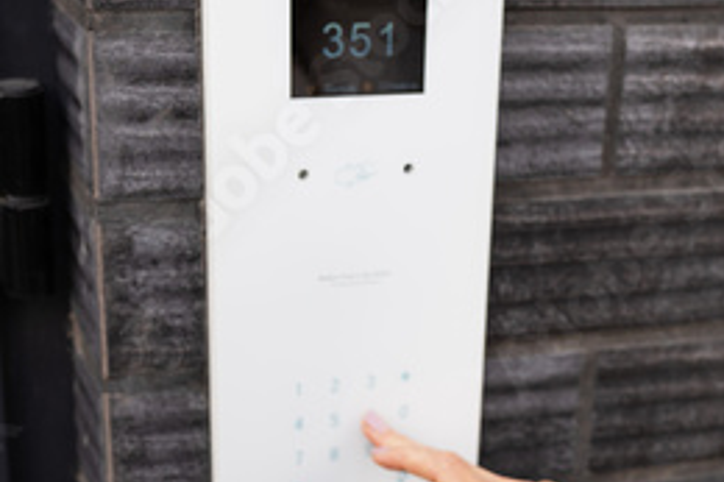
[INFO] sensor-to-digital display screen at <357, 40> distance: 0.91 m.
